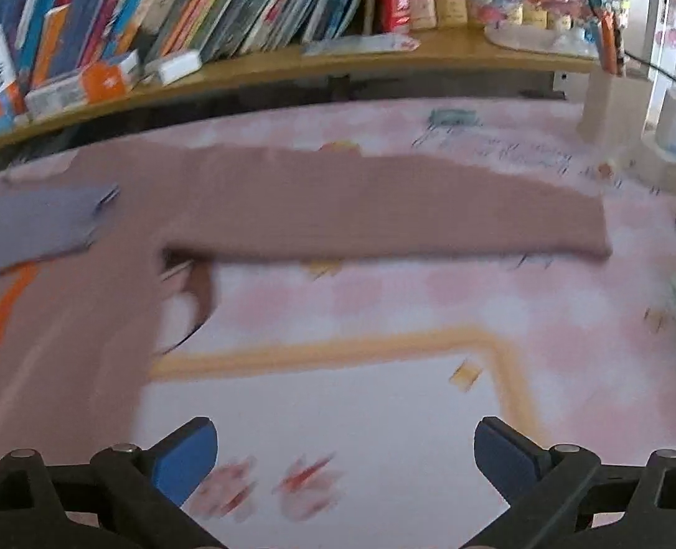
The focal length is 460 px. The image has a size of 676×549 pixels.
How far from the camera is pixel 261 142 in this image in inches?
16.25

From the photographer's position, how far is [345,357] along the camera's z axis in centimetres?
22.9

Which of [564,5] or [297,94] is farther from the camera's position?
[297,94]

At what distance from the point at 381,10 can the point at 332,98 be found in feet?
0.51

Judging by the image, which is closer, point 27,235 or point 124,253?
point 124,253

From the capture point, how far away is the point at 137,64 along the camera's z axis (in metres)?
0.50

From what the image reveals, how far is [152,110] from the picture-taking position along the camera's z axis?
667mm

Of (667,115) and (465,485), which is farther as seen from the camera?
(667,115)

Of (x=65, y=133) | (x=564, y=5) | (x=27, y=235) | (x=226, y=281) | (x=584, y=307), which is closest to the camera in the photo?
(x=584, y=307)

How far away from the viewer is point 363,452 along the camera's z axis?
0.19m

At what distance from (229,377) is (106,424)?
6.8 cm

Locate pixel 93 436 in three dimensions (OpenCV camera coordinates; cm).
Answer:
(-12.1, 7.7, 19.5)

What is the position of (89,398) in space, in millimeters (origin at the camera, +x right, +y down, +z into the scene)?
(-131, 63, 213)

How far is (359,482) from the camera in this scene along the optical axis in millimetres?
180

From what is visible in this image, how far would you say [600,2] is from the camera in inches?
16.01

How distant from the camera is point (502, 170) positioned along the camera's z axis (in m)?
0.35

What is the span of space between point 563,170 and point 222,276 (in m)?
0.28

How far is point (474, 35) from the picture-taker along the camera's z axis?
51.3cm

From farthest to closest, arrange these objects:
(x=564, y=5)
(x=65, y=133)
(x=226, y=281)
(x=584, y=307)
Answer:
1. (x=65, y=133)
2. (x=564, y=5)
3. (x=226, y=281)
4. (x=584, y=307)

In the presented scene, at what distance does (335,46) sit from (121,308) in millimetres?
376

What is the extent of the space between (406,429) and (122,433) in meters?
0.13

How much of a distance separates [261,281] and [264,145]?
0.16 meters

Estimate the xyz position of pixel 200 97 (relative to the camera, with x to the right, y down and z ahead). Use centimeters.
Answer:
(-22.0, -28.8, 68.9)
